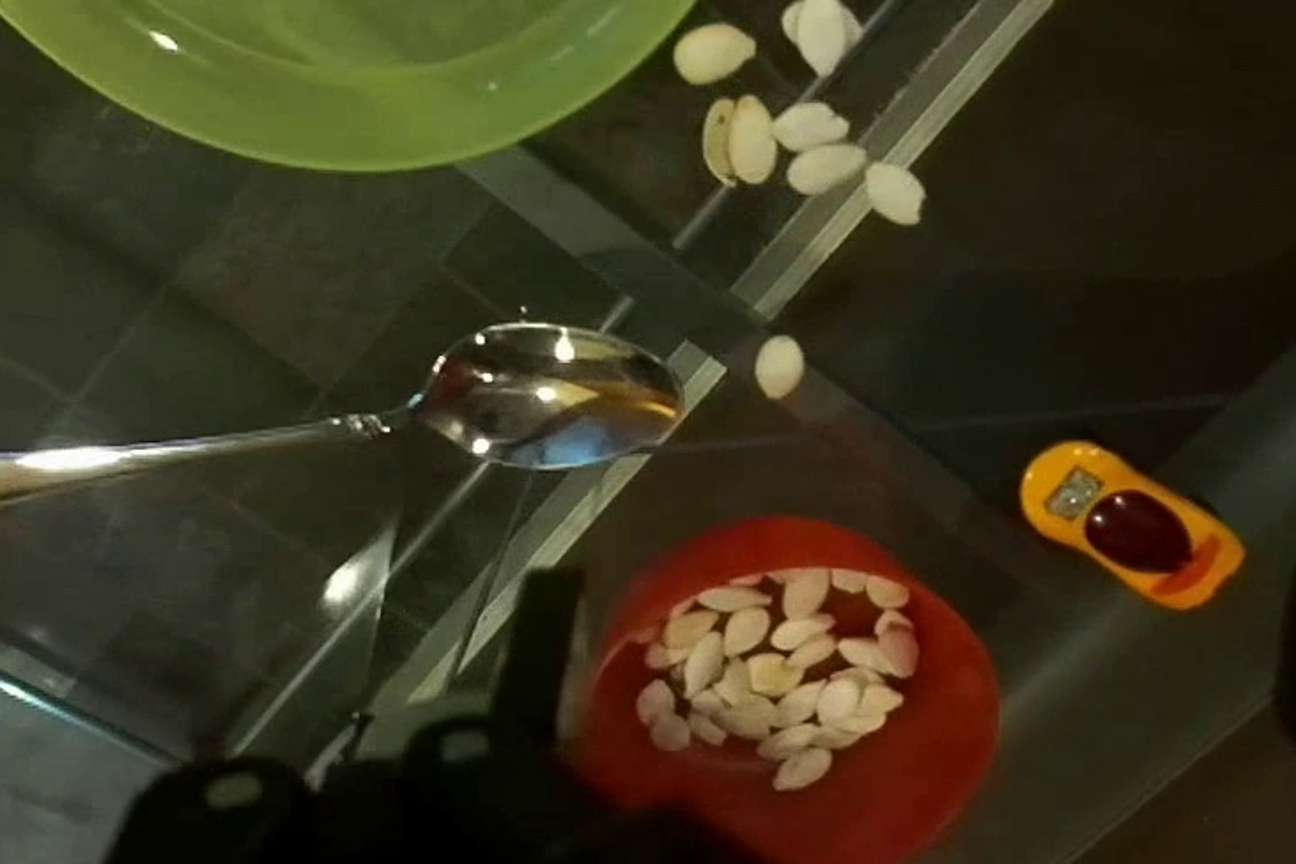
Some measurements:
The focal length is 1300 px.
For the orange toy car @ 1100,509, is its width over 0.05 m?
no
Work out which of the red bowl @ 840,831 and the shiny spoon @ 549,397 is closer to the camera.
the shiny spoon
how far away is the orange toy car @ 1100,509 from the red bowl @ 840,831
0.129 m
